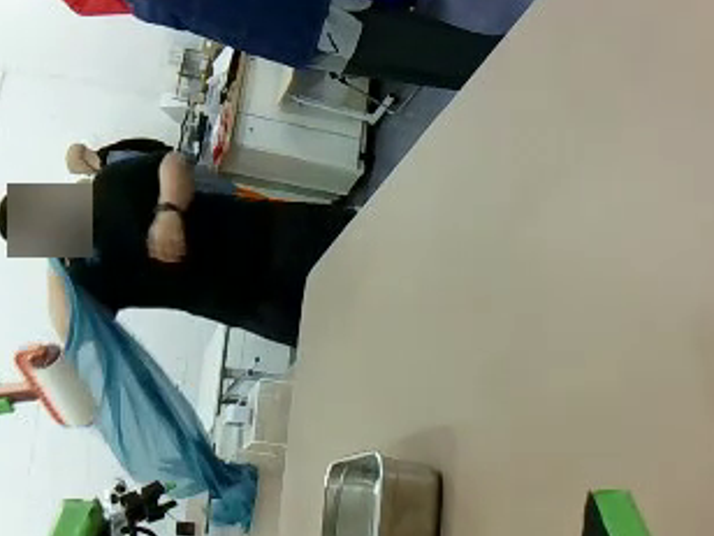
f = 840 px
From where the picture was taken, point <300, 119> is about 4.213 m away.
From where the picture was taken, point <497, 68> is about 0.717 m away.
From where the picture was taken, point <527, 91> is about 0.649 m away.
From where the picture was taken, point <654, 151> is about 0.461 m away.
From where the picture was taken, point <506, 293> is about 0.626 m away.
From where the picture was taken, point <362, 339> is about 0.984 m away.
